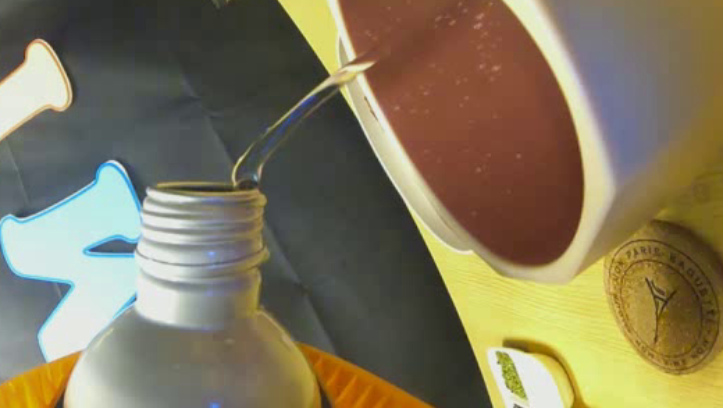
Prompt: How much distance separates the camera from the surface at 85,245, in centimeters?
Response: That's 60.7 centimeters.

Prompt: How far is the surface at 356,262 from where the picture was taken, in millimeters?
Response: It's 622 millimeters away.

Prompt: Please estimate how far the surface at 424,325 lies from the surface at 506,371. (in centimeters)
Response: Close to 23.5 centimeters.

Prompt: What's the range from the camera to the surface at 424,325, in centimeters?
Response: Roughly 61.9 centimeters.

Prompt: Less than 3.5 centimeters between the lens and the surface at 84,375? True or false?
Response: false

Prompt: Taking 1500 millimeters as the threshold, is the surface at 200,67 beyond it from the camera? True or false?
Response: false

